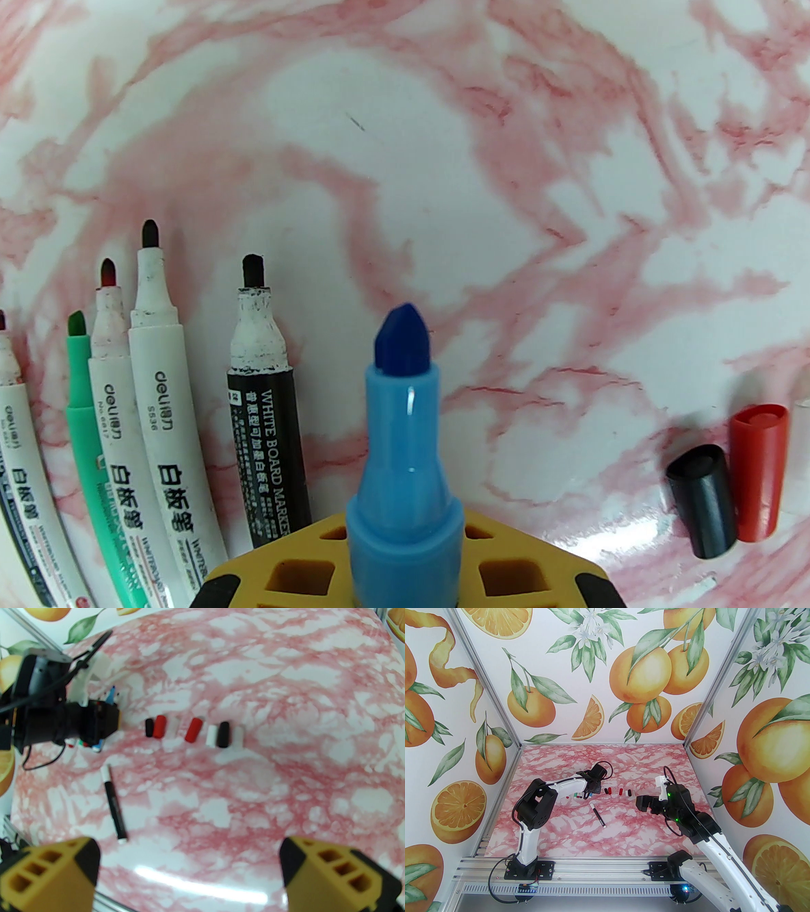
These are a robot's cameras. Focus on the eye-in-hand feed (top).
You point straight at the blue pen @ (400, 465) after moving 0.4 centimetres right and 4.5 centimetres up.
Measured along the approach axis, the fingertips are short of the bare-tipped pens @ (157, 390) by 1.6 centimetres.
The side offset from the fingertips to the black-barrelled marker @ (262, 423) works out to 2.4 centimetres left.
From where the picture was taken, the blue pen @ (400, 465) is about 4.7 centimetres away.
To line the gripper up with the black-barrelled marker @ (262, 423) in its own frame, it must move 1.6 centimetres up.
